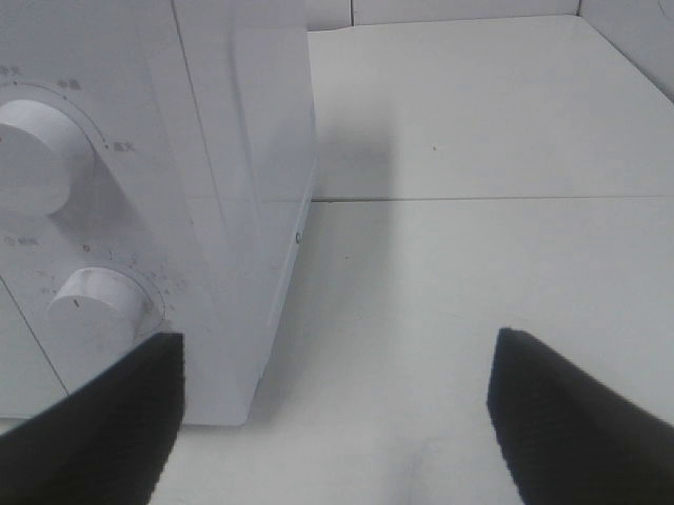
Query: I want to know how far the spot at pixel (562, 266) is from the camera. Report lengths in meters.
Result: 0.399 meters
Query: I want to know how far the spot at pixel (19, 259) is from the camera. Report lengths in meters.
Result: 0.224 meters
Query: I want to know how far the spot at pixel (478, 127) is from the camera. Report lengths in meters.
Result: 0.595 meters
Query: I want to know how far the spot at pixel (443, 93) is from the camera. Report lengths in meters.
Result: 0.685 meters
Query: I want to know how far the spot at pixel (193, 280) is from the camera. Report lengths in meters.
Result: 0.221 meters
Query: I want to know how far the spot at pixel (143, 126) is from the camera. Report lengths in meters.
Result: 0.181 meters
